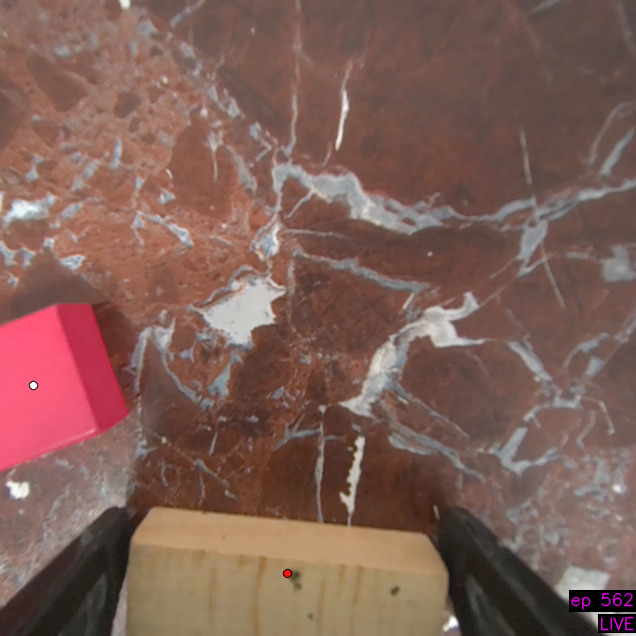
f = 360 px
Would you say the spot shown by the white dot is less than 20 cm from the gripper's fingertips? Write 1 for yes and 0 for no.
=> 1
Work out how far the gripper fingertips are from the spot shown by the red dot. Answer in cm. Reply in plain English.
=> The gap between the jaw tips and the spot shown by the red dot is about 1.2 cm.
